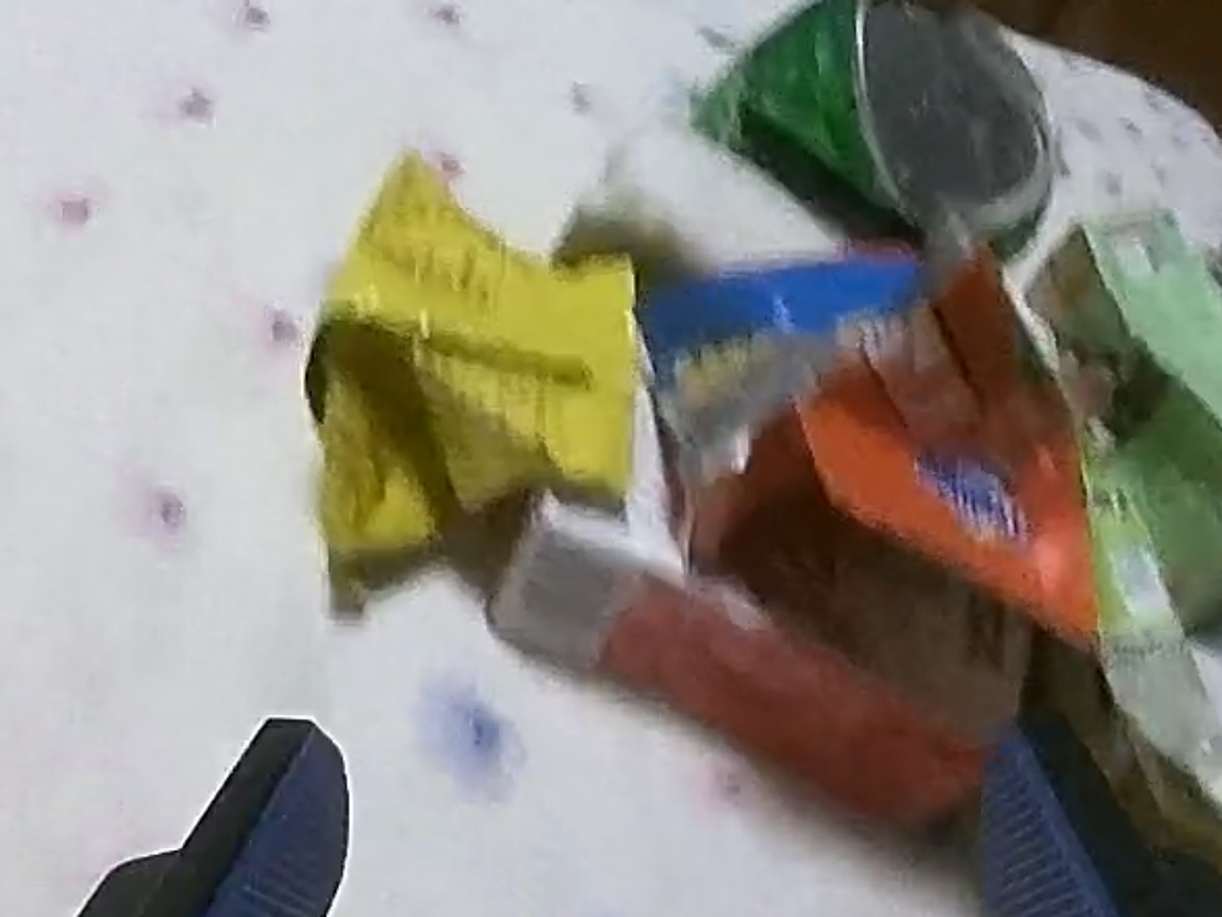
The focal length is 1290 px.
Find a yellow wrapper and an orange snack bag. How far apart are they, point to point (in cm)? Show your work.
Yellow wrapper: at (468, 377), depth: about 19.0 cm
Orange snack bag: at (925, 481), depth: about 17.1 cm
Gap in the image plane: about 6.6 cm
Depth gap = 19.0 - 17.1 = 1.9 cm
Distance = sqrt(gap in the image plane^2 + depth gap^2) = sqrt(6.6^2 + 1.9^2) = 6.9 cm
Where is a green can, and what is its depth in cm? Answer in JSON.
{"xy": [884, 107], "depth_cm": 21.4}
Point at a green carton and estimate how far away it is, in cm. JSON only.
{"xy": [1216, 398], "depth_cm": 24.9}
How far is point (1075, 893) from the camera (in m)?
0.090
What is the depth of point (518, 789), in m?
0.190
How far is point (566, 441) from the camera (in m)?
0.190
